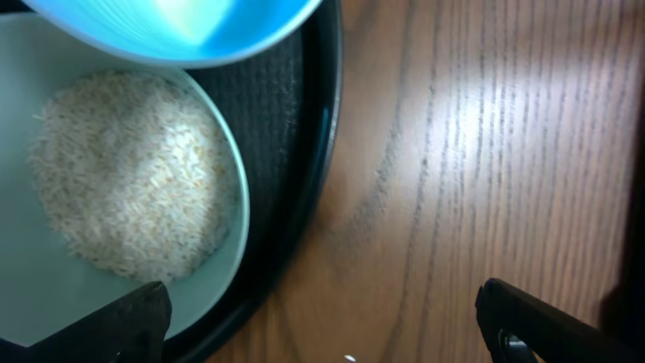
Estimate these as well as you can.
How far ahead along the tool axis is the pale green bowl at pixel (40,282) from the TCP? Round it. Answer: 3 cm.
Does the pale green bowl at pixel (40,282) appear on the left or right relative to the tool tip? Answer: Left.
